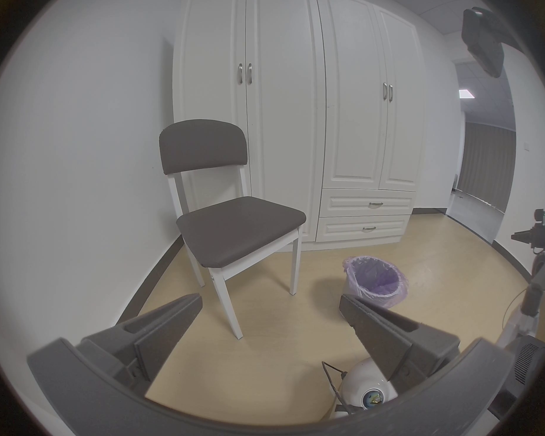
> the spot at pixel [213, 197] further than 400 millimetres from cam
yes
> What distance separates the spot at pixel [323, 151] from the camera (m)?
approx. 0.755 metres
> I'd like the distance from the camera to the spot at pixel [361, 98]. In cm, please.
approx. 62.6 centimetres
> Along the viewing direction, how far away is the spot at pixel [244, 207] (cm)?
approx. 60.7 centimetres
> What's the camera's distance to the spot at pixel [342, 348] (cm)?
approx. 44.4 centimetres
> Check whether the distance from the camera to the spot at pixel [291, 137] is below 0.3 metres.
no
